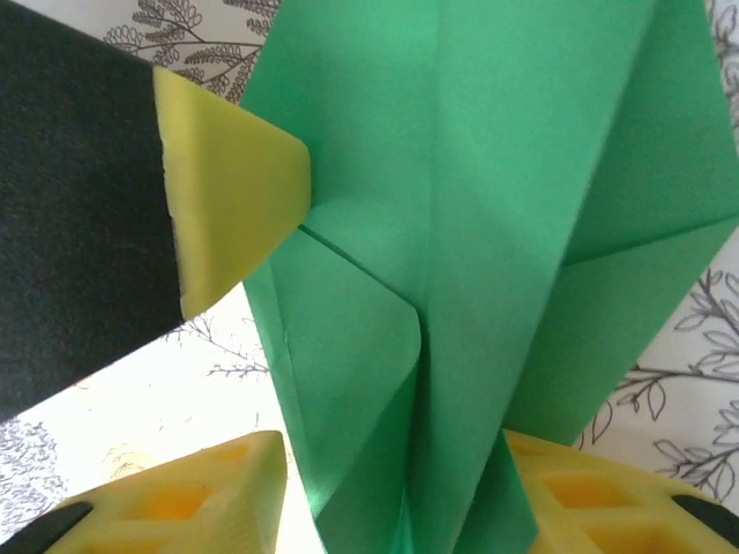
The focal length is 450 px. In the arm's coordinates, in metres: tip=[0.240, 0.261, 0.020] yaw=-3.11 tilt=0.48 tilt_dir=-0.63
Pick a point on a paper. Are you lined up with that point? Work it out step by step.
Paper: at (497, 231)
Where the gripper would land: (378, 448)
Error right in the picture ≈ 0.025 m
Error up in the picture ≈ 0.045 m
Picture right, in the arm's axes = (cos(yaw), sin(yaw)) = (cos(-3.11), sin(-3.11)) = (-1.000, -0.032)
Picture up, in the arm's axes = (-sin(yaw), cos(yaw)) = (0.032, -1.000)
Move = error right × picture right + error up × picture up = 0.025 × (-1.000, -0.032) + 0.045 × (0.032, -1.000) = (-0.024, -0.046) m
Goal = tip + move = (0.240, 0.261) + (-0.024, -0.046) = (0.216, 0.215) m
Distance to move = √((-0.024)² + (-0.046)²) = 0.052 m
Lined up (within 0.02 m)? 0.052 ≥ 0.02, so no
